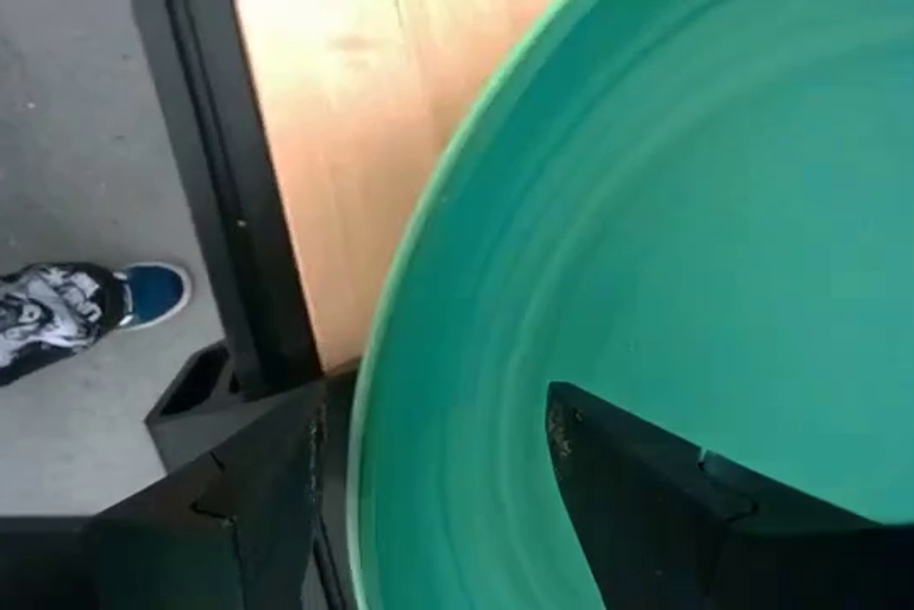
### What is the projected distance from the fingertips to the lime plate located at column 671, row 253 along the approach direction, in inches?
1.1 inches in the pointing direction.

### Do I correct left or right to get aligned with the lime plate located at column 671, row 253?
Pretty sure it's right.

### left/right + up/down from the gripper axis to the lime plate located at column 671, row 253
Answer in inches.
Go 2.1 inches to the right and 0.9 inches up.

